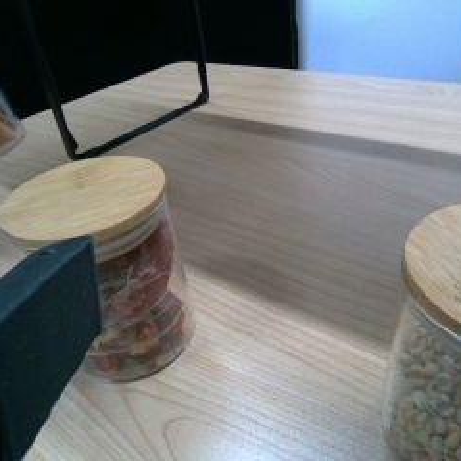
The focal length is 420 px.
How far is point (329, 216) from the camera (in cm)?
29.0
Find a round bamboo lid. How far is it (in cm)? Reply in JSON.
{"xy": [446, 244], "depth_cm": 12.3}
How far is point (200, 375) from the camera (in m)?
0.192
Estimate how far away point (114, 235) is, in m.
0.152
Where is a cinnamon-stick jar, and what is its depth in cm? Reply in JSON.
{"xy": [98, 196], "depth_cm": 16.6}
